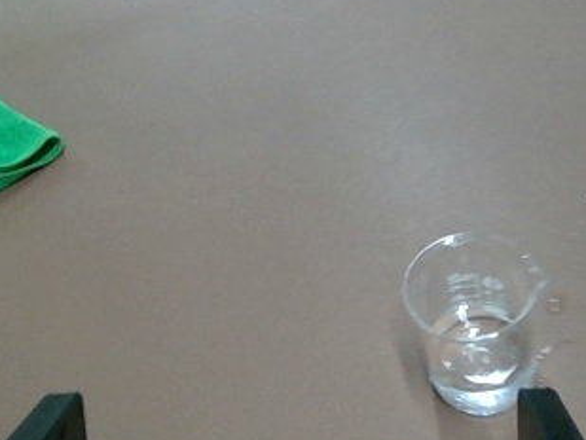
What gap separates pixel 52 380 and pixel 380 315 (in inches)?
6.36

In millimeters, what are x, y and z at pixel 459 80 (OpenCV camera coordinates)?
(104, -86, 444)

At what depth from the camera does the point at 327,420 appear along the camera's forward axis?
12.60 inches

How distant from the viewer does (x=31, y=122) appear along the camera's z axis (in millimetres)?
509

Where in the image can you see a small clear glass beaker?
[475, 323]

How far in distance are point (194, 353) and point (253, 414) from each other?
0.05 meters

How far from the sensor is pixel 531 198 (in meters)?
0.37

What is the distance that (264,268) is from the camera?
0.39 meters

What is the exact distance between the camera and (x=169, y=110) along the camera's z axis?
500mm

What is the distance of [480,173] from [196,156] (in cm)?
17.6

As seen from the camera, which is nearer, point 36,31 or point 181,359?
point 181,359

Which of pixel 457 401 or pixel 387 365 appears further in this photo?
pixel 387 365

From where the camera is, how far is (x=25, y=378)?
14.95 inches

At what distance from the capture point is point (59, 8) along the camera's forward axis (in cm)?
65.0

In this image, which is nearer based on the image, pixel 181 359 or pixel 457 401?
pixel 457 401

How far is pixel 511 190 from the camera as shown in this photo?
0.38 metres

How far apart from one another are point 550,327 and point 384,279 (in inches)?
3.21

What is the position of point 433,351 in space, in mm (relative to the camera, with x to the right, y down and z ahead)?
(61, 57, 323)
